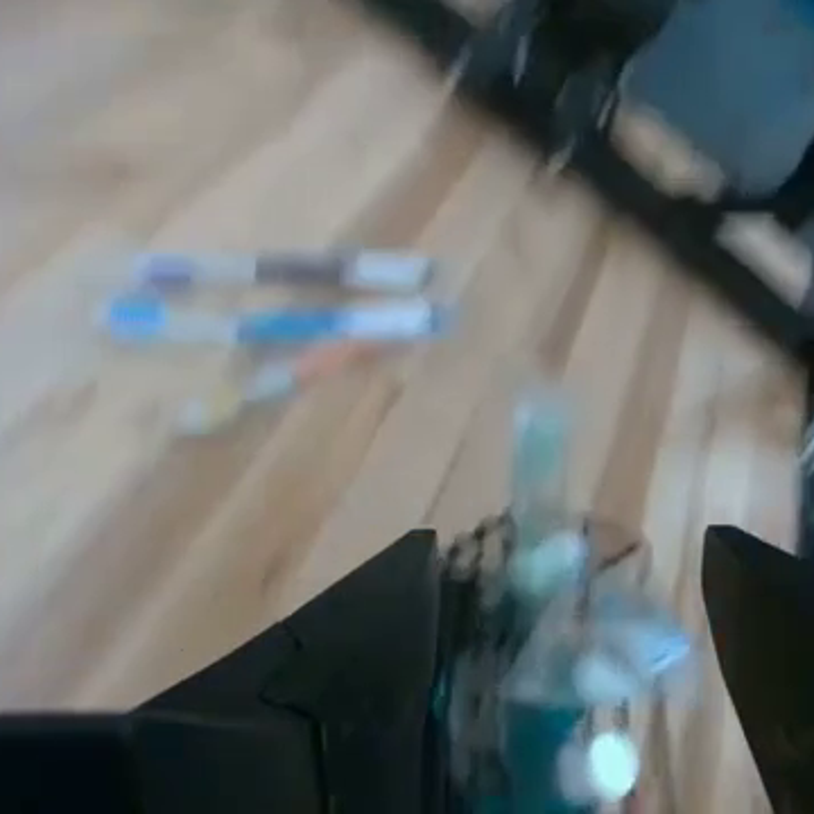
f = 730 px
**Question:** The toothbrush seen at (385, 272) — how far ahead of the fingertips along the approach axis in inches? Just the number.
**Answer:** 13.6

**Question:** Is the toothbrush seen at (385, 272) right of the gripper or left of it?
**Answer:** left

